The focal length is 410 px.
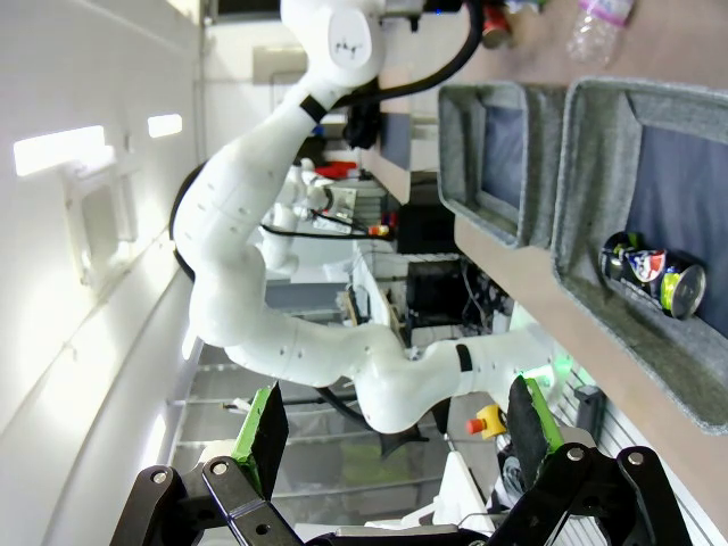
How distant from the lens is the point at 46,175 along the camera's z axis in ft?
5.89

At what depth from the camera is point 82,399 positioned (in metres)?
2.04

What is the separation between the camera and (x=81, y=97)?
2.10 m

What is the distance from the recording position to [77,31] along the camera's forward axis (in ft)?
6.20

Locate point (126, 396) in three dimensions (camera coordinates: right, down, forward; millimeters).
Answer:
(-1739, 847, 2679)

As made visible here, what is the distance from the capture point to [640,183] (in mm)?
352

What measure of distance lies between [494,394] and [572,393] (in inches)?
6.43

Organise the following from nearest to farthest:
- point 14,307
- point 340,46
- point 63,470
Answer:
point 340,46 → point 14,307 → point 63,470

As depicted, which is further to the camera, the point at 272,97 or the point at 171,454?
the point at 272,97

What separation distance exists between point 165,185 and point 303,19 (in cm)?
390.9

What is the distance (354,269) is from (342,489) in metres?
1.95

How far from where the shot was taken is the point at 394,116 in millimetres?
1791

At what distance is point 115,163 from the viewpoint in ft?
8.77

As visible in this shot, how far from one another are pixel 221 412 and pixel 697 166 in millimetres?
4100

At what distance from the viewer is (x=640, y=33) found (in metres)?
0.30

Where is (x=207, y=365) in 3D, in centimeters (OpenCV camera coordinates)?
(-171.2, 92.9, 437.0)

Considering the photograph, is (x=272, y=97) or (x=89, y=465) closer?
(x=89, y=465)

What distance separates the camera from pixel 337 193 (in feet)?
6.66

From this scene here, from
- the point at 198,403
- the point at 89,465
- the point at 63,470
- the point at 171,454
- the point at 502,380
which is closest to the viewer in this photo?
the point at 502,380

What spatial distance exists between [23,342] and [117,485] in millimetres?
1304

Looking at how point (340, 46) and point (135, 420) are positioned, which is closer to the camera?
point (340, 46)

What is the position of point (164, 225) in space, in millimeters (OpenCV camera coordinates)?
(-1934, -547, 3765)

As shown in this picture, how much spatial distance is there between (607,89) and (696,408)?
29.9cm
